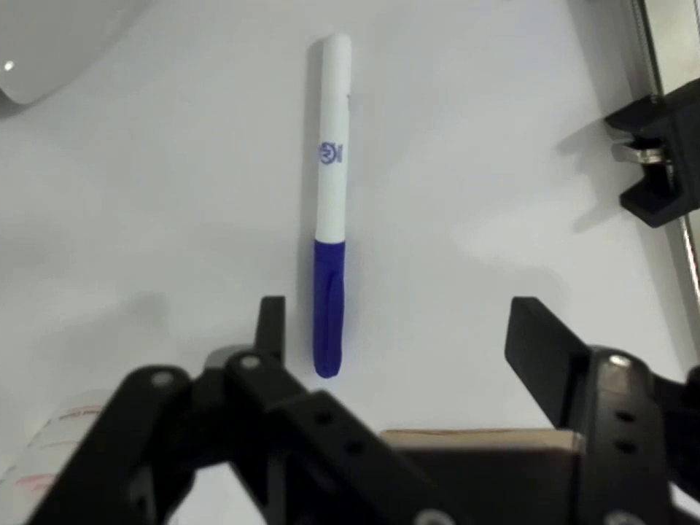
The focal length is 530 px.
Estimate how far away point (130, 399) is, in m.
0.11
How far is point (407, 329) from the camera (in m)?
0.23
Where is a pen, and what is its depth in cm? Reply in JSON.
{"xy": [337, 46], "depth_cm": 18.6}
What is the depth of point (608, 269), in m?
0.23
